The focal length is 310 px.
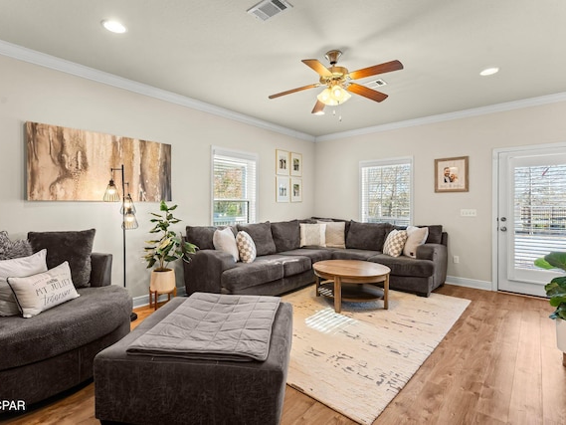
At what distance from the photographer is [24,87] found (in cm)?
273

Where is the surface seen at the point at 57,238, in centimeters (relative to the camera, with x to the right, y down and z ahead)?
(-196, 22, 263)

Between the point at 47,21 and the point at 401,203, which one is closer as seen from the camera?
the point at 47,21

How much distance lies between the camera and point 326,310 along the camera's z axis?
352 cm

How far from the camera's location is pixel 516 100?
4.21m

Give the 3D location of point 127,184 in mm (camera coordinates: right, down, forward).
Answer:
(-1750, -314, 3448)

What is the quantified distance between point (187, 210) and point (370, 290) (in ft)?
8.45

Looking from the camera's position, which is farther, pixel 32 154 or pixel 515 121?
pixel 515 121

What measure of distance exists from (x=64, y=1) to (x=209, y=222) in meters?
2.82

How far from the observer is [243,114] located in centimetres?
478

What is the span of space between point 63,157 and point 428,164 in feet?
16.1

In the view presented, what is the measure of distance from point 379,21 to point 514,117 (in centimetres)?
306

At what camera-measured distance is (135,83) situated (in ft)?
11.4

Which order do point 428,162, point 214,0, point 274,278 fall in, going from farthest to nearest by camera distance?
1. point 428,162
2. point 274,278
3. point 214,0

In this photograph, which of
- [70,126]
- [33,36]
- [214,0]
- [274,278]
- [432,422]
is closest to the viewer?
[432,422]

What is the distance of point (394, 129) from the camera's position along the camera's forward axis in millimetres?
5332

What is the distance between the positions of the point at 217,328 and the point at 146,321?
0.51 m

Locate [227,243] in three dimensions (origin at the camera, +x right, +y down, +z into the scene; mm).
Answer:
(-699, 385, 3871)

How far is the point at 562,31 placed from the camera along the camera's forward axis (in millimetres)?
2541

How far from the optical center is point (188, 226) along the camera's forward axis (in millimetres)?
3980

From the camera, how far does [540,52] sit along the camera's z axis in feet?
9.48

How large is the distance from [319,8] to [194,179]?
2.63 meters

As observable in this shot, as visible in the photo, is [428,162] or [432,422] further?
[428,162]
